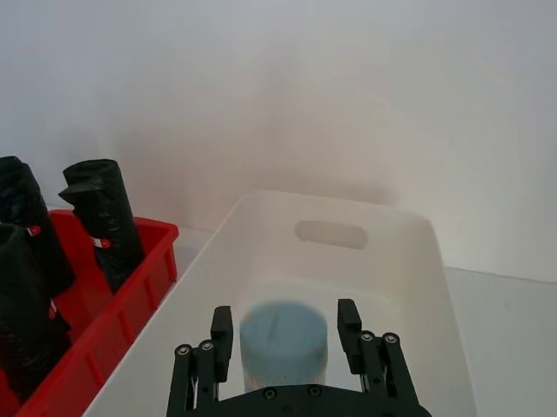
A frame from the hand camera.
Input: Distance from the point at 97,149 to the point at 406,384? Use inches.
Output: 19.6 inches.
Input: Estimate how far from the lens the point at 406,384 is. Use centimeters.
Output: 12.5 centimeters.
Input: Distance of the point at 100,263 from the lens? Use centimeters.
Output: 35.1 centimeters.
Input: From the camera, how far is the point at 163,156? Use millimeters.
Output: 470 millimeters.
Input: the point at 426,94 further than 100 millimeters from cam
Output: Yep.
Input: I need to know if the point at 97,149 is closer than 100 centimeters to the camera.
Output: Yep.
